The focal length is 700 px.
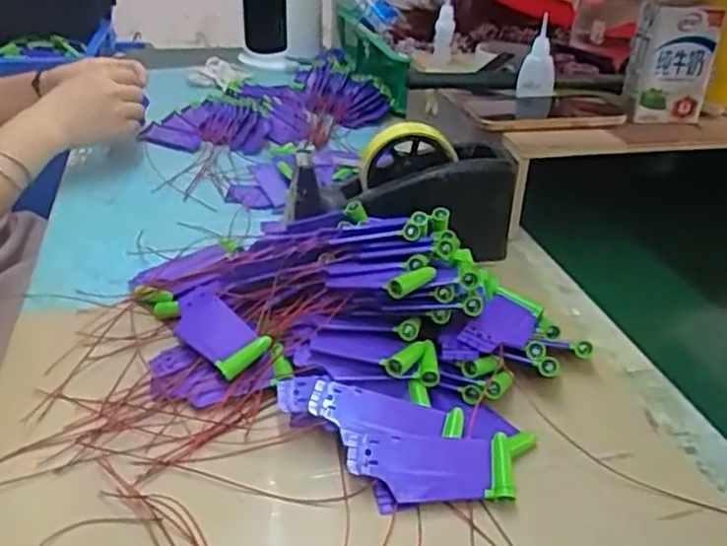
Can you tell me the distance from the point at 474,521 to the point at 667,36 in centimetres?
50.1

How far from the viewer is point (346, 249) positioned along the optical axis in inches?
19.43

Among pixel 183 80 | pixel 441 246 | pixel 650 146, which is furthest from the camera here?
pixel 183 80

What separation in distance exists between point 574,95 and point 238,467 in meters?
0.534

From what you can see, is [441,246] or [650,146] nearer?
[441,246]

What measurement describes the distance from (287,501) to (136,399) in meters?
0.126

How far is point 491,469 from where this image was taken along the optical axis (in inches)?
15.20

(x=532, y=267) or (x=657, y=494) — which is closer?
(x=657, y=494)

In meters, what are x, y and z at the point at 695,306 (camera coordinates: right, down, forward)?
(0.300, 0.030, 0.634)

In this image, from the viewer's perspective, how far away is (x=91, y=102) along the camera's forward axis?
705 millimetres

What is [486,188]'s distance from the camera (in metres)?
0.580

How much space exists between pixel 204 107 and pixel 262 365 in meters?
0.534

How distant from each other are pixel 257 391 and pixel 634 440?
232 mm

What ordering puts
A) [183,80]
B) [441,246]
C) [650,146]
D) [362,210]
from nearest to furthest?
[441,246] < [362,210] < [650,146] < [183,80]

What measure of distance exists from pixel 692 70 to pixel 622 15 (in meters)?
0.266

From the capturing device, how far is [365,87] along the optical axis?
97.7cm

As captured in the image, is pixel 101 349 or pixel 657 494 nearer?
pixel 657 494

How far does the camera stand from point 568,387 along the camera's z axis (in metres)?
0.470

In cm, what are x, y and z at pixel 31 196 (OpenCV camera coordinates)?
(-46.6, -10.7, 98.5)

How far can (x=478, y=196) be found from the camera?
583 mm

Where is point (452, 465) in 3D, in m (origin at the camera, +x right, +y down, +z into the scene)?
(0.049, 0.105, 0.383)

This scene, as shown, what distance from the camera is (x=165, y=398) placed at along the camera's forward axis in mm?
441

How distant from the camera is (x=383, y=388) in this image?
0.425 metres
